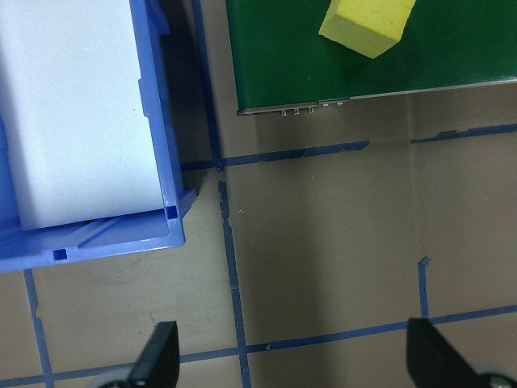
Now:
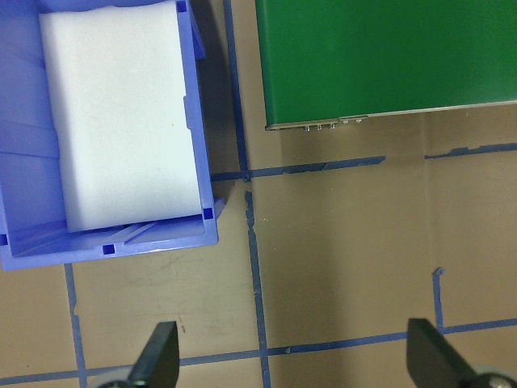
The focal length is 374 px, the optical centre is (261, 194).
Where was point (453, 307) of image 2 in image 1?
[439, 298]
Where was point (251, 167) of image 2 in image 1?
[224, 155]
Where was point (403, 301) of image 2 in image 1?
[387, 293]
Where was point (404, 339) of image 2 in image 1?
[388, 333]
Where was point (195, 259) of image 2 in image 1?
[166, 255]
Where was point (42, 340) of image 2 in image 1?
[3, 345]
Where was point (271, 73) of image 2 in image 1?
[242, 51]
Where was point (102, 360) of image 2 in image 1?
[69, 363]
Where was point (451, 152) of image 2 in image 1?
[439, 135]
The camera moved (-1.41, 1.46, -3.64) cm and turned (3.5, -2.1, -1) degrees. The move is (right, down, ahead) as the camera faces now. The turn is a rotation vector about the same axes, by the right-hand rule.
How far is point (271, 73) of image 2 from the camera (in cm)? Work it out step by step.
Same point in image 1: (242, 51)
Lens distortion: small
Without the rotation = (242, 51) rotated by (-3.5, 2.1, 1) degrees = (258, 77)
Shift in x = 258 - 271 = -13 px
Pixels from centre = 258 - 261 = -3 px
Depth = (focal length * move right - pixels from centre * move ahead) / shift = (374 * (-1.41) - (-3) * (-3.64)) / (-13) = (-527.34 - 10.92) / (-13) = -538.26 / (-13) = 41.4 cm
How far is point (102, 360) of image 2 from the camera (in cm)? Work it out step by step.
Same point in image 1: (69, 363)
Lens distortion: small
Without the rotation = (69, 363) rotated by (-3.5, 2.1, 1) degrees = (78, 385)
Shift in y = 385 - 360 = 25 px
Pixels from centre = 385 - 194 = 191 px
Depth = (focal length * move down - pixels from centre * move ahead) / shift = (374 * 1.46 - 191 * (-3.64)) / 25 = (546.04 - (-695.24)) / 25 = 1241.28 / 25 = 49.7 cm
